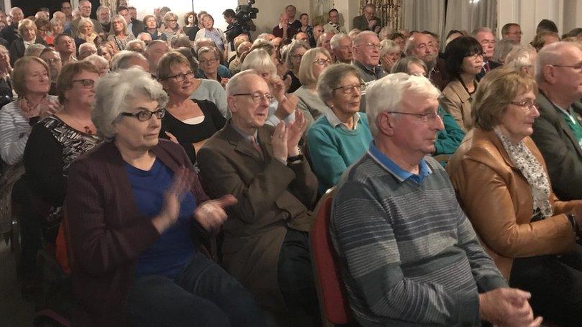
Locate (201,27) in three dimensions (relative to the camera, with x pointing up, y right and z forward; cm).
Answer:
(251, -165, 1171)

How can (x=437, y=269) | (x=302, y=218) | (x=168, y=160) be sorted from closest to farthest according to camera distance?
1. (x=437, y=269)
2. (x=168, y=160)
3. (x=302, y=218)

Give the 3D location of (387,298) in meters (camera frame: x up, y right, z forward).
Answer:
(-0.34, 0.24, 1.60)

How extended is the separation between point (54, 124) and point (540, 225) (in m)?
1.95

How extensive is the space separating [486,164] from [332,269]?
66 cm

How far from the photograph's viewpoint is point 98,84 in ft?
6.75

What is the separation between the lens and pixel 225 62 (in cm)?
837

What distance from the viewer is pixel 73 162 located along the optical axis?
1932 mm

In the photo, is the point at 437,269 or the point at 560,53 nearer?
the point at 437,269

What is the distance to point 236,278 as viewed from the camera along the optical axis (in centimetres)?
234

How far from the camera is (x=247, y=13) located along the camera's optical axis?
454 inches

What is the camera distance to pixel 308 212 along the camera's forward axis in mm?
2552

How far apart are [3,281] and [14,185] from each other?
820 mm

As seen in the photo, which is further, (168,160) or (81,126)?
(81,126)

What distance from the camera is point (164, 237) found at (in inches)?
80.4

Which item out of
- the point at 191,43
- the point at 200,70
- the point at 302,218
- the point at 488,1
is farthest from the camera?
the point at 488,1

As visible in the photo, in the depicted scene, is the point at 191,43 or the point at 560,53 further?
the point at 191,43

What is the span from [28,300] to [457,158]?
7.36 feet

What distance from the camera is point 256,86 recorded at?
2.54 meters

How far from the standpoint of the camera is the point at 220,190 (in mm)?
2341

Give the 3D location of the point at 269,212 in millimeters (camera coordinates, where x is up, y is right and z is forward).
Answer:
(-185, -81, 2403)

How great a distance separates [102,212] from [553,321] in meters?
1.46

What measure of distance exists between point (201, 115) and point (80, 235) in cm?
174
